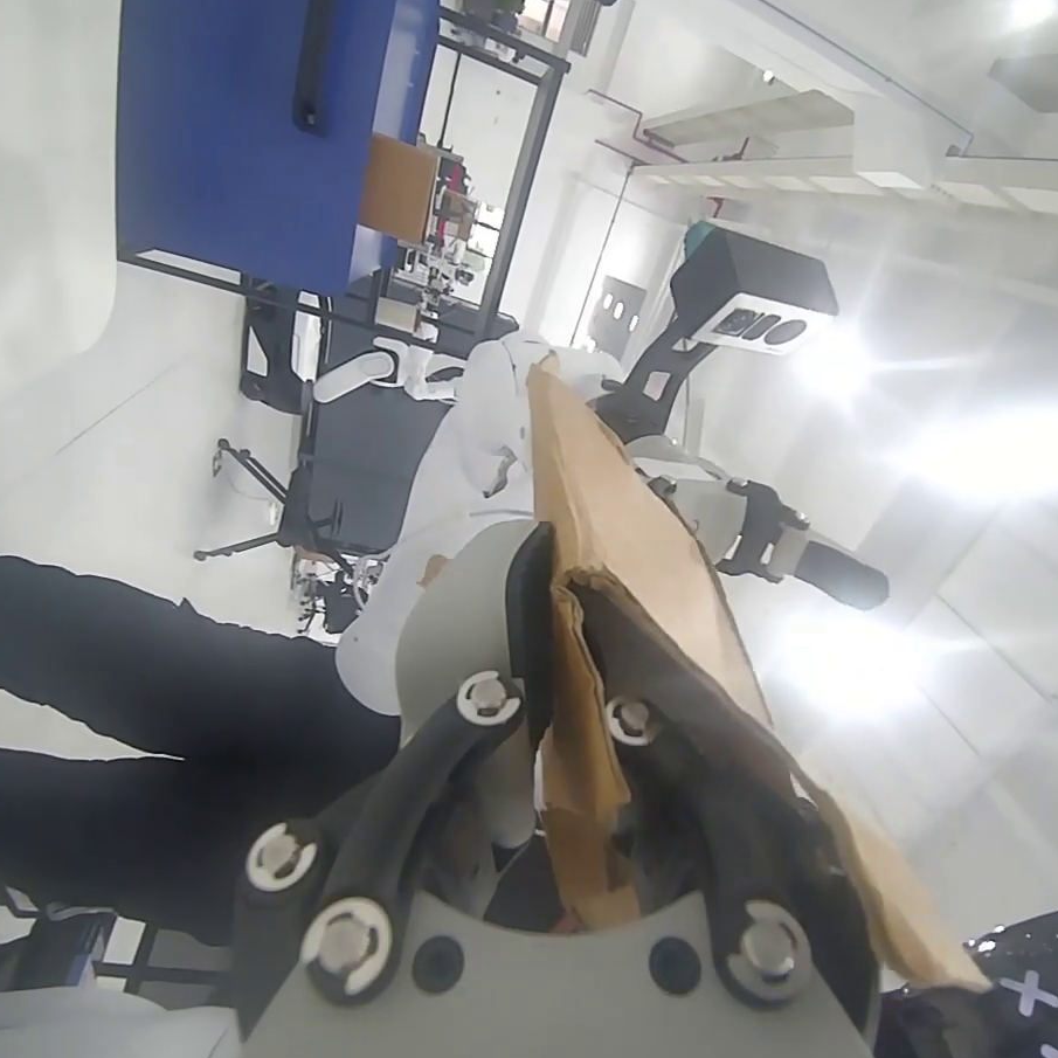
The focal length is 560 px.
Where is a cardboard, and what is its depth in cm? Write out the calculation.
Position in the image: (400, 172)
Edge pixels: (391, 235), (407, 144)
Span in pixels = √((407 - 391)² + (235 - 144)²) = 92 px
Physical span ≈ 8.5 cm
Depth = focal length · physical span / span in pixels = 560 · 8.5 / 92 = 51.7 cm
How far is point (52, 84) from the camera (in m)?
0.28
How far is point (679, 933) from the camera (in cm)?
6.3
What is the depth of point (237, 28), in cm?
40.9
